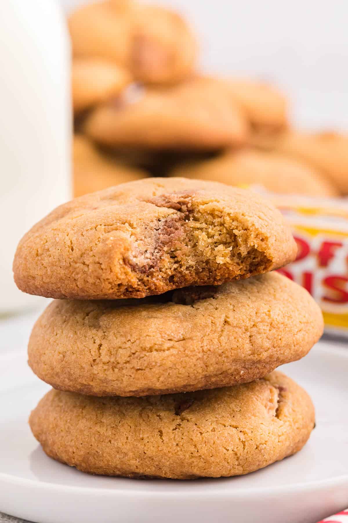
Roughly how far is the stack of cookies at (168, 330) from the bottom cookie at (177, 430) in the actual scene? Answer in centimeters.

2.6 centimetres

Roughly how far is the golden brown cookie at (174, 339) from the spot at pixel (114, 277) in the actual scene? Answer in centimeters.

2.1 centimetres

Roughly how far is the spot at pixel (264, 410) from the spot at pixel (204, 238) in the actual scene?
(A) 2.8 centimetres
(B) 4.6 centimetres

(B) 4.6 centimetres

The stack of cookies at (168, 330) — depth?
(A) 47.2 centimetres
(B) 9.8 centimetres
(C) 21.5 centimetres

(C) 21.5 centimetres

Camera-to-golden brown cookie at (174, 339) range?
(A) 47.0 centimetres
(B) 21.4 centimetres

(B) 21.4 centimetres

I'd like to know how much farther the spot at pixel (347, 265) is than the bottom cookie at (177, 430) from where the camera is.
(A) 24.1 centimetres
(B) 11.1 centimetres
(C) 52.0 centimetres

(B) 11.1 centimetres

Report the depth value at the spot at pixel (114, 277).
(A) 20.6 centimetres
(B) 44.6 centimetres

(A) 20.6 centimetres

